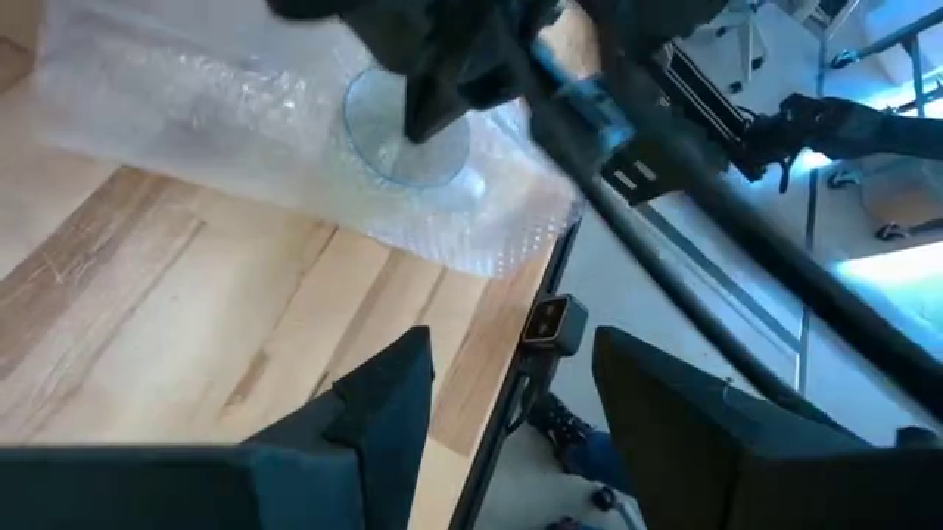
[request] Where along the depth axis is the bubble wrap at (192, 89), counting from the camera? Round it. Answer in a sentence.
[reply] Relative to the camera, the bubble wrap sits at a depth of 0.34 metres.
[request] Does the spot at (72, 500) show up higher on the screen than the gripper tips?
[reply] No.
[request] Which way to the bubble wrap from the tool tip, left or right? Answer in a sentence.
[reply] To grasp the bubble wrap, the jaws have to slide left.
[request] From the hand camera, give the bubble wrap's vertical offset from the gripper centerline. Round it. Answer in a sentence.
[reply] Seen from the wrist camera, the bubble wrap sits off the gripper axis vertically, at 0.06 metres up.
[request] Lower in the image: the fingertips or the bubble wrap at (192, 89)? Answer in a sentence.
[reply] In the image, the fingertips appear lower than the bubble wrap at (192, 89).
